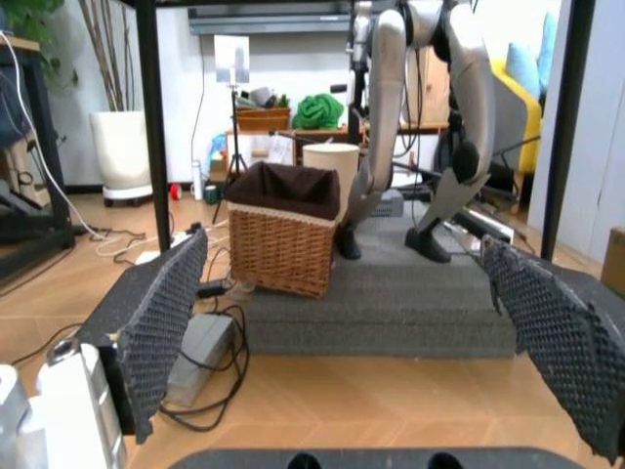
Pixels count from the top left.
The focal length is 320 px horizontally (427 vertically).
The wicker basket at [283, 239] is at a depth of 89 cm.
A straight line from the point at [114, 198] to the wicker basket at [283, 239] would be 180 cm long.
From where the picture was taken, the point at [69, 72] is about 239 cm away.
The distance from the camera to the point at [122, 192] comes out to 214 cm.
